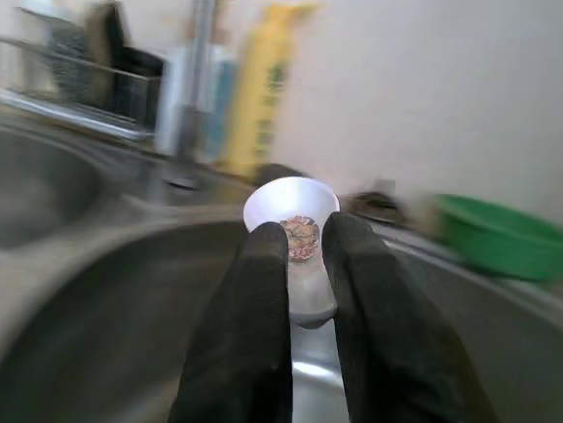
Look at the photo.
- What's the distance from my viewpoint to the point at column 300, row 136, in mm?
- 461 mm
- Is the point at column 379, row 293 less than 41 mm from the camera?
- No
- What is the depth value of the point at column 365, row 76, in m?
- 0.433 m
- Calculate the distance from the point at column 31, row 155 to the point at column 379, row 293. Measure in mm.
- 477 mm
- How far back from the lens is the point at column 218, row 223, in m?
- 0.341 m
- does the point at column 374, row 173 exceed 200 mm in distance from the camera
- Yes
